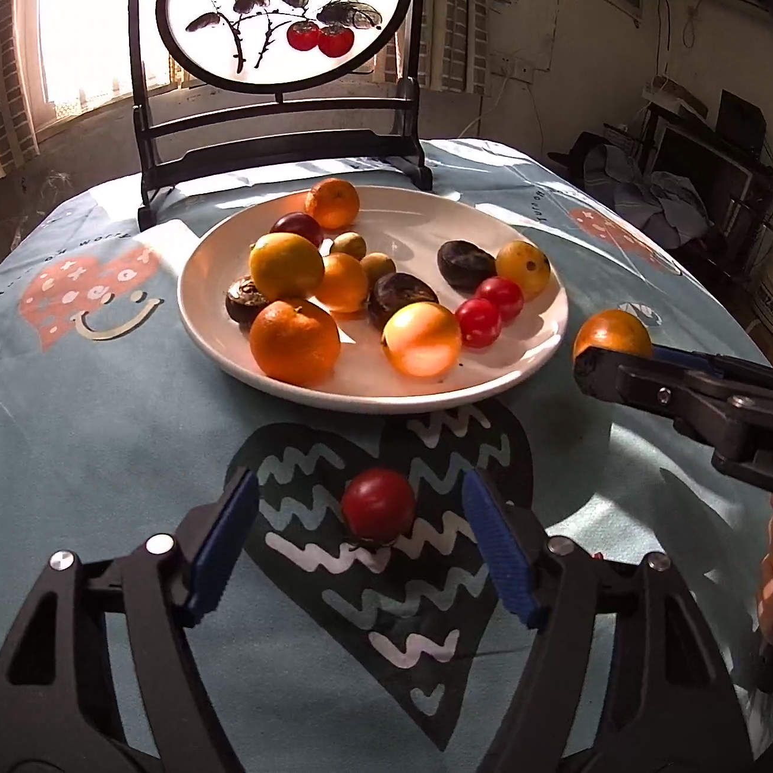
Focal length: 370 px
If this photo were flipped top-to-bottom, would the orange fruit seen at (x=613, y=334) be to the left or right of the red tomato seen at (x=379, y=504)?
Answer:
Right.
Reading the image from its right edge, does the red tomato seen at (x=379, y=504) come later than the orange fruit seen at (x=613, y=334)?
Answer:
Yes.
